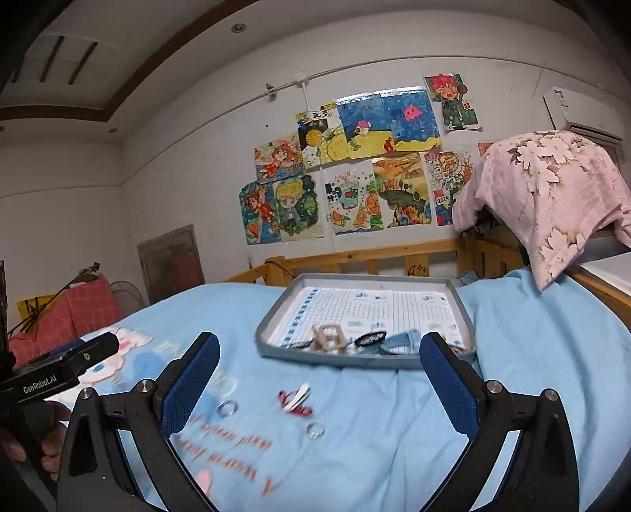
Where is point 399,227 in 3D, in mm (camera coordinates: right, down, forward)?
(405, -193, 1144)

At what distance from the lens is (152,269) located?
73.46 inches

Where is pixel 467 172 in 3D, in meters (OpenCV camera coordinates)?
(0.741, -0.463, 0.967)

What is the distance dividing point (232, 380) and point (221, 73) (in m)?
1.925

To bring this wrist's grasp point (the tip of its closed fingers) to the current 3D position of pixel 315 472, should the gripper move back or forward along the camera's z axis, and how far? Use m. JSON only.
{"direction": "forward", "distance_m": 0.036}

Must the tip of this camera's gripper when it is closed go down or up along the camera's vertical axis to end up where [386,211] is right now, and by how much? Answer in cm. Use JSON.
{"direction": "up", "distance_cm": 30.8}

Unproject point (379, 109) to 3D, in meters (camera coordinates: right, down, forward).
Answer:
(0.320, -0.810, 1.036)

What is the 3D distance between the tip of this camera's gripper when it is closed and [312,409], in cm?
19.7

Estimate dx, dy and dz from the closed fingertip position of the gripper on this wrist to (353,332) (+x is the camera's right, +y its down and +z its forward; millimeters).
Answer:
(62, 77, 274)

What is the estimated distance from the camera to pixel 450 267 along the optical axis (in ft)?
3.512

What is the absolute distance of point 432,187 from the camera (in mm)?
1046

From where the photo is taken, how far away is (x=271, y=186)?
1315mm

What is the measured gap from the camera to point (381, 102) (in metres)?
1.021

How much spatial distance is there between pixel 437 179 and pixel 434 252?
0.363 metres

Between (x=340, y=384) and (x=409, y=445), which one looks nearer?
(x=409, y=445)

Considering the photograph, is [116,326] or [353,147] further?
[353,147]

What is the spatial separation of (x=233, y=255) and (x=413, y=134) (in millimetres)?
1271

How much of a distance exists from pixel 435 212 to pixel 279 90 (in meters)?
1.140

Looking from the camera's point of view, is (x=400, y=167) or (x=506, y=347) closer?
(x=506, y=347)

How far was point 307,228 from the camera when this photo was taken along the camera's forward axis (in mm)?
1299

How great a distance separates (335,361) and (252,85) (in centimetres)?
163.9

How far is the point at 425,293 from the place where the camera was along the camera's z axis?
1.595 ft

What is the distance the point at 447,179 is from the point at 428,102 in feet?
1.394

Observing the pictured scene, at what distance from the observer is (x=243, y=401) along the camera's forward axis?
0.287 m

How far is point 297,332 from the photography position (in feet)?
1.370

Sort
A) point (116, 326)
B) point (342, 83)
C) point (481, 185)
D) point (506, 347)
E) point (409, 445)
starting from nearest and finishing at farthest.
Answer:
1. point (409, 445)
2. point (506, 347)
3. point (116, 326)
4. point (481, 185)
5. point (342, 83)

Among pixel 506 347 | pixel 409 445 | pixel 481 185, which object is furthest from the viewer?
pixel 481 185
